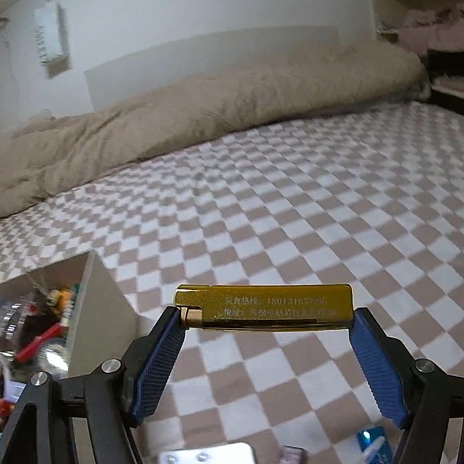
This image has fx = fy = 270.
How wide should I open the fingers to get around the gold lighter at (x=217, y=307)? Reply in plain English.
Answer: In reality, the gold lighter at (x=217, y=307) is 0.018 m wide.
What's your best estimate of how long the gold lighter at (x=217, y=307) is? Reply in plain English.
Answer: The span of the gold lighter at (x=217, y=307) along its longest direction is 0.072 m.
